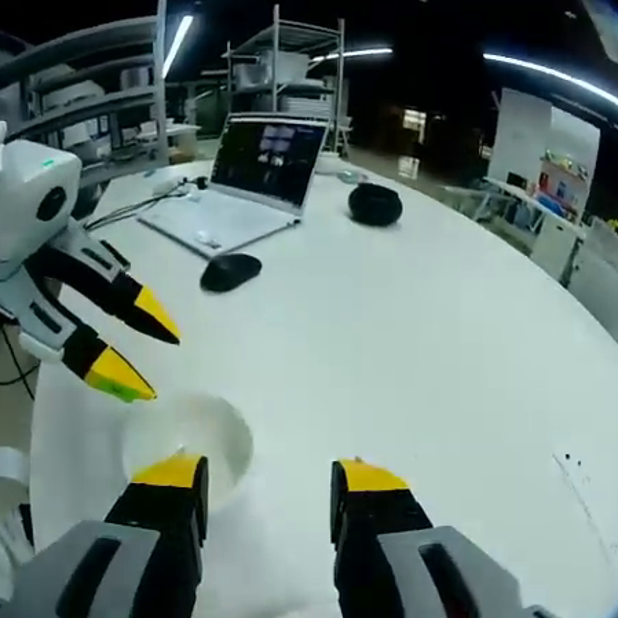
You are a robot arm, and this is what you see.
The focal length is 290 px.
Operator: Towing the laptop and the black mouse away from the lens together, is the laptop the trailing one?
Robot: No
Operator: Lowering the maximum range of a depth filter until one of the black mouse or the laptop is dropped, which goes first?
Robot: The laptop
